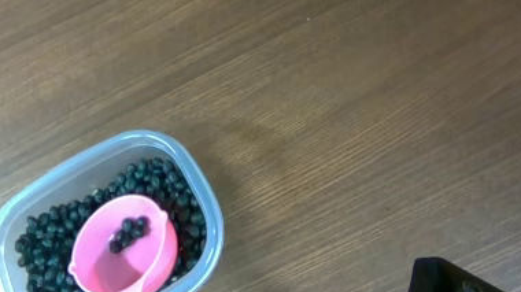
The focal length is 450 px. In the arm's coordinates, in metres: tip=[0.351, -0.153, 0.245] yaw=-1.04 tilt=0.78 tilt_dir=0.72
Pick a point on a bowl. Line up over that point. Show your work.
Bowl: pixel (85, 174)
Where the gripper would land: (265, 272)
Offset right in the image ≈ -0.124 m
Offset up in the image ≈ 0.066 m
Image right, in the arm's axes = (cos(yaw), sin(yaw)) = (cos(-1.04), sin(-1.04)) = (0.506, -0.862)
Image up, in the arm's axes = (-sin(yaw), cos(yaw)) = (0.862, 0.506)
Move = offset right * image right + offset up * image up = -0.124 * (0.506, -0.862) + 0.066 * (0.862, 0.506) = (-0.006, 0.140) m
Target = tip + move = (0.351, -0.153) + (-0.006, 0.140) = (0.345, -0.013) m
Length of the move = sqrt((-0.006)^2 + 0.140^2) = 0.140 m
Lined up to begin with (within 0.02 m)? 0.140 >= 0.02, so no
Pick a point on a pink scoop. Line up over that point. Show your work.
Pink scoop: pixel (113, 273)
Where the gripper would land: (265, 272)
Offset right in the image ≈ -0.108 m
Offset up in the image ≈ -0.002 m
Image right, in the arm's axes = (cos(yaw), sin(yaw)) = (cos(-1.04), sin(-1.04)) = (0.506, -0.862)
Image up, in the arm's axes = (-sin(yaw), cos(yaw)) = (0.862, 0.506)
Move = offset right * image right + offset up * image up = -0.108 * (0.506, -0.862) + (-0.002) * (0.862, 0.506) = (-0.056, 0.092) m
Target = tip + move = (0.351, -0.153) + (-0.056, 0.092) = (0.295, -0.061) m
Length of the move = sqrt((-0.056)^2 + 0.092^2) = 0.108 m
Lined up to begin with (within 0.02 m)? 0.108 >= 0.02, so no
